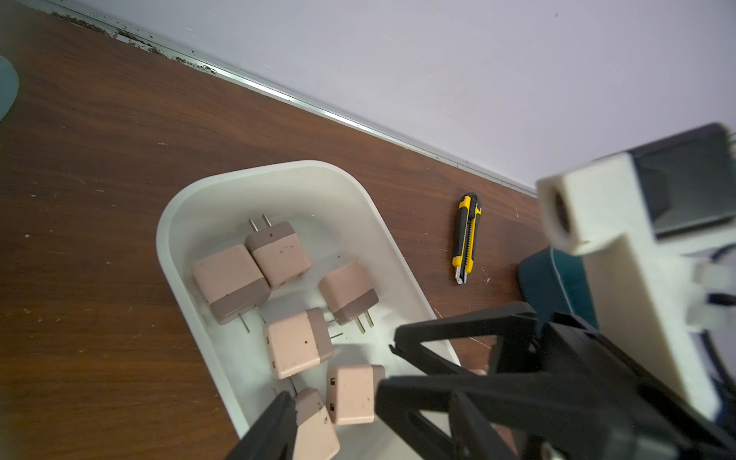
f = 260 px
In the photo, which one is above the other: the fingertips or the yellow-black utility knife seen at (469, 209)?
The yellow-black utility knife seen at (469, 209)
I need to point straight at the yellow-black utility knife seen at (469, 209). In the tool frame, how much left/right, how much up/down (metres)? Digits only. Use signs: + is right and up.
(0.157, -0.041)
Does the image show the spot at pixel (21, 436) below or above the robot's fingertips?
Below
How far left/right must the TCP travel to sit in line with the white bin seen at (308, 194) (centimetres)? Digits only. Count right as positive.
-5.9
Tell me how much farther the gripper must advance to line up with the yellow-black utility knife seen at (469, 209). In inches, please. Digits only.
12.7
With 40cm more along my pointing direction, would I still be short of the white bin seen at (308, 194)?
No
